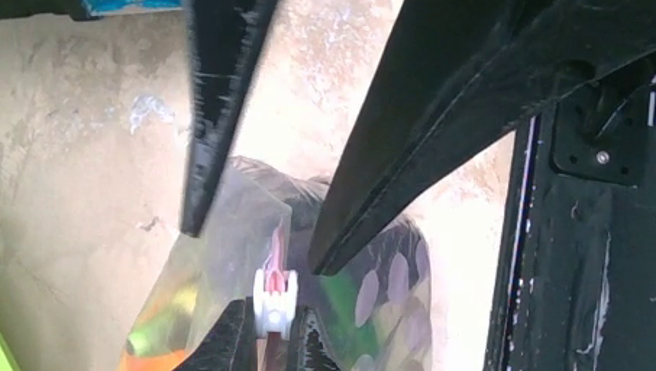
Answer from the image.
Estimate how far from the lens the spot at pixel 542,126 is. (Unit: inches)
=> 19 in
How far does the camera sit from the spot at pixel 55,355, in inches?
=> 17 in
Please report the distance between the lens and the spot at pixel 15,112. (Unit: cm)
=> 46 cm
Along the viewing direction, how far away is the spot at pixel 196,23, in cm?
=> 10 cm
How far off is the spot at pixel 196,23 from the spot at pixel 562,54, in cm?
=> 6 cm
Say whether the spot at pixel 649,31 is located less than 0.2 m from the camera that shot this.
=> yes
